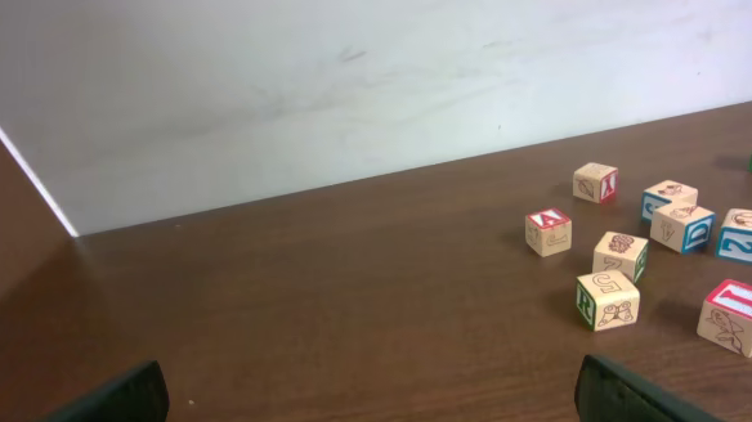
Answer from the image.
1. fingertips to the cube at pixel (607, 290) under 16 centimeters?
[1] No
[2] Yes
1
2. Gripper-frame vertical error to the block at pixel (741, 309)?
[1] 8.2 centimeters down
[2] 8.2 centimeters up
1
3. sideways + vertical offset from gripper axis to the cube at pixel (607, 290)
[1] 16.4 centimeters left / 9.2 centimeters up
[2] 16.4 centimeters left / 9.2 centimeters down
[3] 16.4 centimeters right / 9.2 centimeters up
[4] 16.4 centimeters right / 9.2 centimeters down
4
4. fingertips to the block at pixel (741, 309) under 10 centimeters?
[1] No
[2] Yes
1
